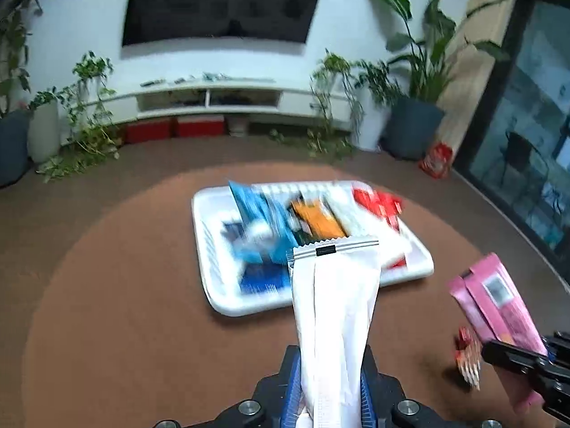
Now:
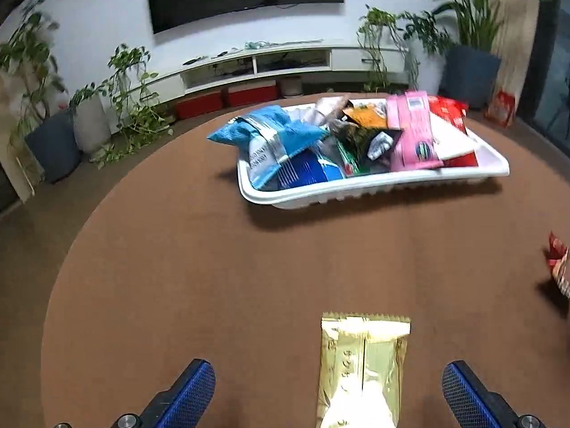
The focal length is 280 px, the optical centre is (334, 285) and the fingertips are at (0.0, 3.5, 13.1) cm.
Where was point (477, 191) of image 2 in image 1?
[404, 286]
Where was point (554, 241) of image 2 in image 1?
[463, 333]
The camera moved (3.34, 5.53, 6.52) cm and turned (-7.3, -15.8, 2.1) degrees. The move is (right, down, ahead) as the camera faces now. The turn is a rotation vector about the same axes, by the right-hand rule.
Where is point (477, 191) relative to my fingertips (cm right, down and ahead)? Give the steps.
In image 1: (404, 286)
Lens distortion: too large to triangulate
Depth by eye ≈ 24.6 cm
Right of the camera ≈ 14.6 cm
Down from the camera ≈ -9.5 cm
Offset = (right, down, depth) − fingertips = (14.6, -9.5, 24.6) − (0.0, 3.5, 13.1) = (14.6, -13.0, 11.5) cm
Between the fingers? no
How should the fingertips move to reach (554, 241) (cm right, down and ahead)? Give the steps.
In image 1: (463, 333)
Lens distortion: too large to triangulate
Depth by eye ≈ 20.2 cm
Right of the camera ≈ 20.9 cm
Down from the camera ≈ -4.1 cm
Offset = (right, down, depth) − fingertips = (20.9, -4.1, 20.2) − (0.0, 3.5, 13.1) = (20.9, -7.6, 7.1) cm
Between the fingers? no
